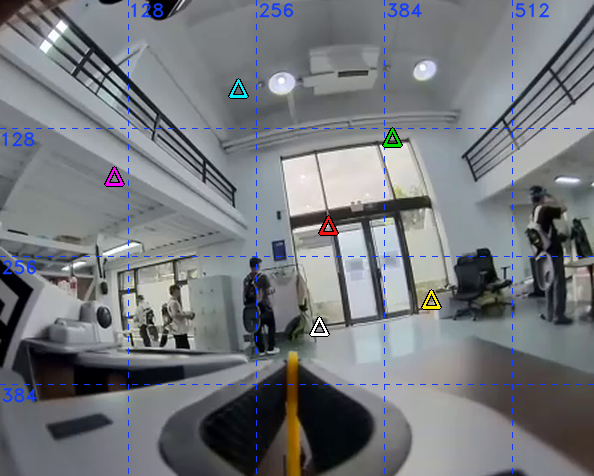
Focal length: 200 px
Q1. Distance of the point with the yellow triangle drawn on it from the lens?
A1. roughly 322cm

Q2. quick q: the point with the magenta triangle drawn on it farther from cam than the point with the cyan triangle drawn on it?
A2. no

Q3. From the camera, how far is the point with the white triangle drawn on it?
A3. roughly 362cm

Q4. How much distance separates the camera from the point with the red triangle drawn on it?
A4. roughly 401cm

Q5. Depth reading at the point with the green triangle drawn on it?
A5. roughly 411cm

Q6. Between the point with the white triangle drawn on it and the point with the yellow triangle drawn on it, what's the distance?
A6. roughly 218cm

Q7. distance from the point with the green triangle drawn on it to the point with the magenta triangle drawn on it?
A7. roughly 494cm

